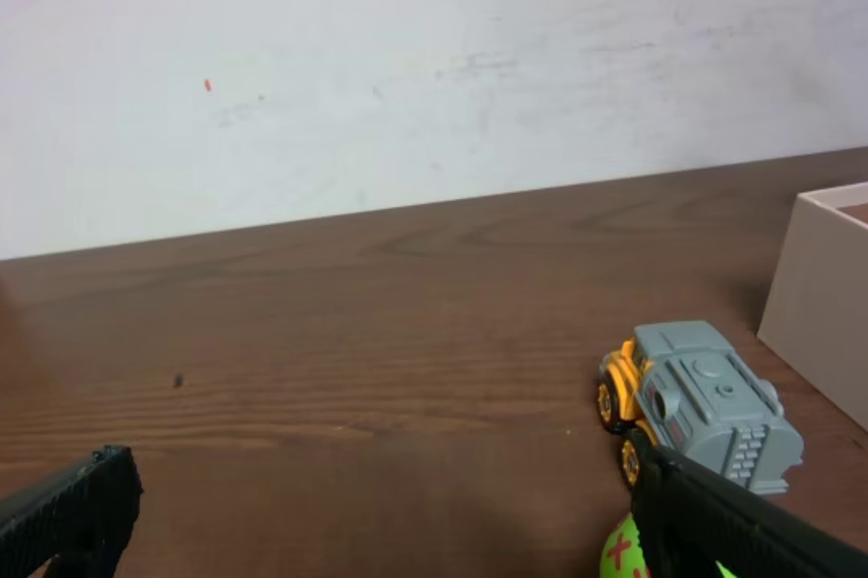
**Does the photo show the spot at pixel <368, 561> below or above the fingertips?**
below

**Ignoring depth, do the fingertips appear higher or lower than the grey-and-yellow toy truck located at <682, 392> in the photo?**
lower

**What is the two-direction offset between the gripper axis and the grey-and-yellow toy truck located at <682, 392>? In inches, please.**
right by 5 inches and down by 3 inches

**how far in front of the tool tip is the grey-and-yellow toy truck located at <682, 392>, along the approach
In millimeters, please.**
116 millimeters

